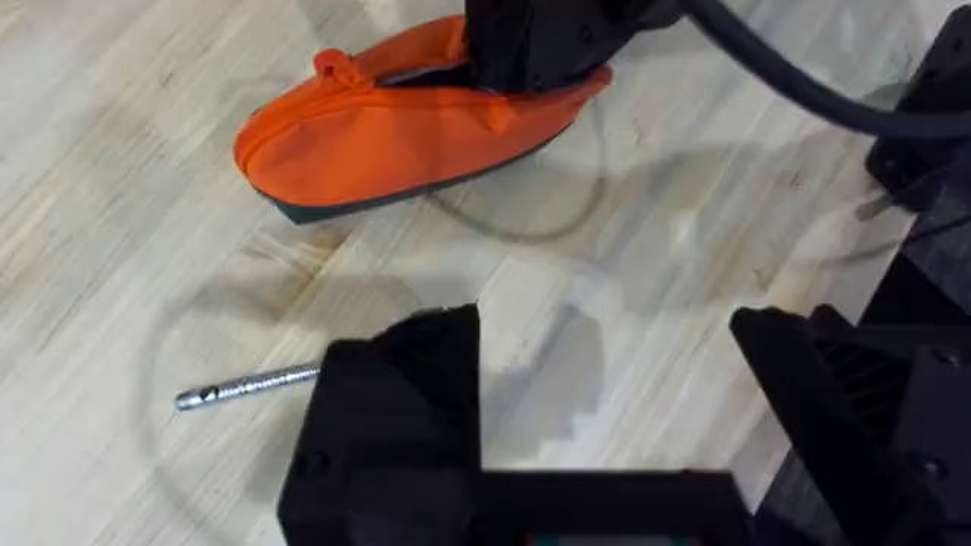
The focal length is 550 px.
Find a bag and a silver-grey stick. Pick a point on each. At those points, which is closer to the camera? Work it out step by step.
Bag: at (386, 129), depth ≈ 28.6 cm
Silver-grey stick: at (231, 389), depth ≈ 33.3 cm
Compare the depths: 28.6 < 33.3
Answer: bag
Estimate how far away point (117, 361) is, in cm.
32.3
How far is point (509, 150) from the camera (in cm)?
35.2
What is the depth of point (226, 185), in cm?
34.6
